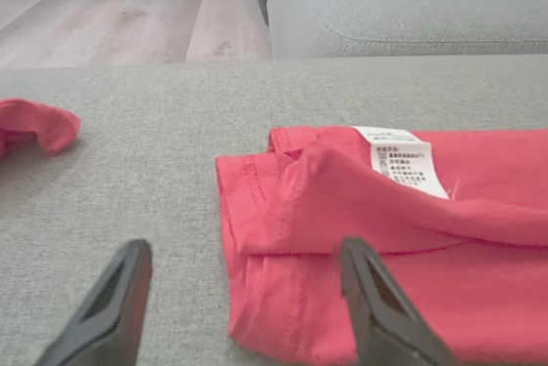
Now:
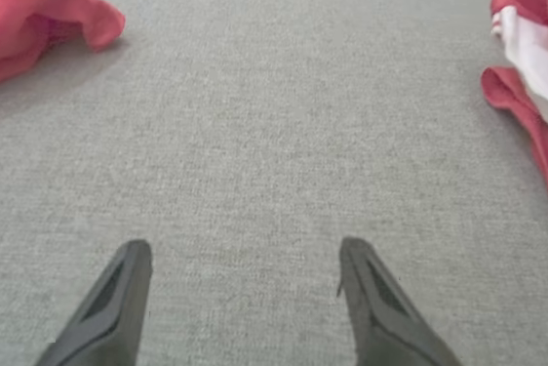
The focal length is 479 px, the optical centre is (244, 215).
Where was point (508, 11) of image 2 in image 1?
moved
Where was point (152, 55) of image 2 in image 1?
[108, 155]
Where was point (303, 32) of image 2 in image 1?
[255, 119]
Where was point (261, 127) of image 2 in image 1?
[217, 228]
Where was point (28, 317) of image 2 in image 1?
out of view
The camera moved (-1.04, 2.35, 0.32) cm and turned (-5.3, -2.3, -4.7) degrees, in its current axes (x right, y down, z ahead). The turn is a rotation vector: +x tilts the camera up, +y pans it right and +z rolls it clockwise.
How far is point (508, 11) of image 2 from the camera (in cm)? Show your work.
In image 1: it moved, so can't triangulate
Depth by eye ≈ 20.2 cm
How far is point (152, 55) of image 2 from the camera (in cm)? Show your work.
In image 1: (108, 155)
Lens distortion: small
Corrected for the turn = (108, 155) rotated by (5.3, 2.3, 4.7) degrees = (134, 100)
Shift in y = 100 - 55 = 45 px
Pixels from centre = 100 - 215 = -115 px
Depth = (focal length × move down - pixels from centre × move ahead) / shift = (479 × 2.35 - (-115) × 0.32) / 45 = (1125.65 - (-36.8)) / 45 = 1162.45 / 45 = 25.8 cm
